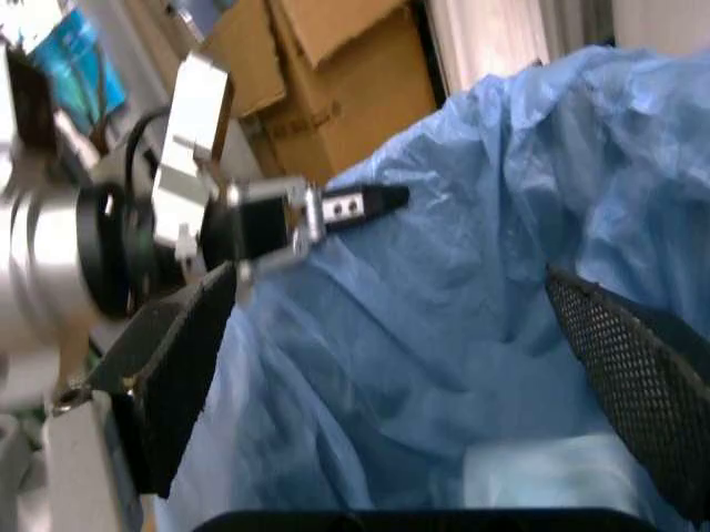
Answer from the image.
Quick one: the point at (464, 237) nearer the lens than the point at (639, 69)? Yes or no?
No

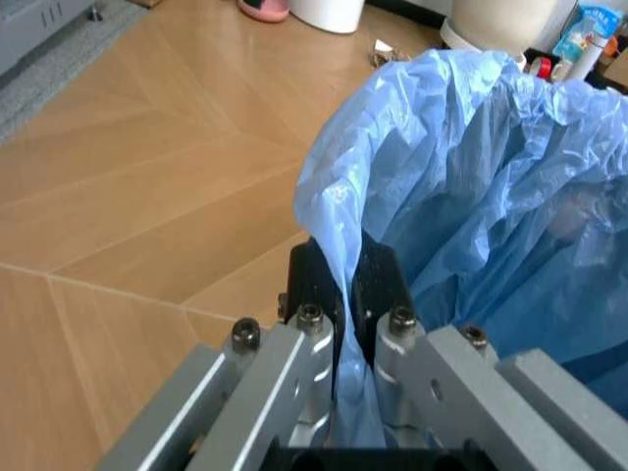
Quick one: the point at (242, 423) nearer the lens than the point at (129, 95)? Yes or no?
Yes

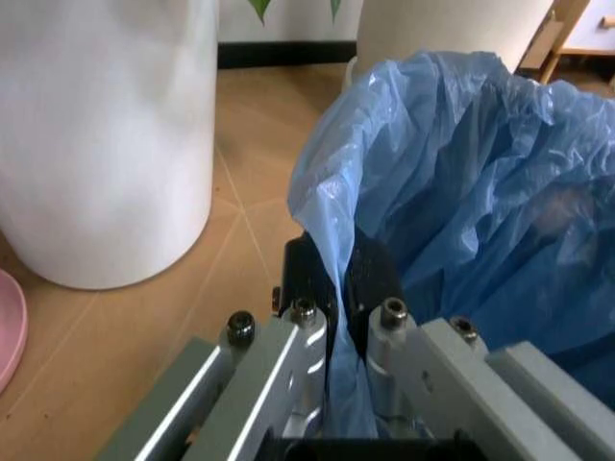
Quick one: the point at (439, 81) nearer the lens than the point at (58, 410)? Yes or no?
Yes

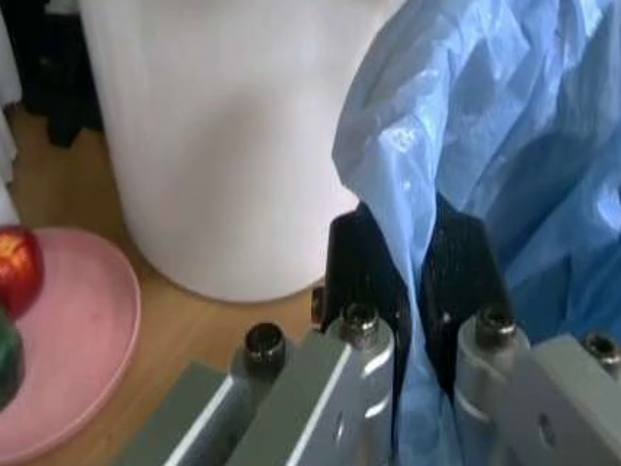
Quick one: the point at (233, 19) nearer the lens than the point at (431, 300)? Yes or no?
No

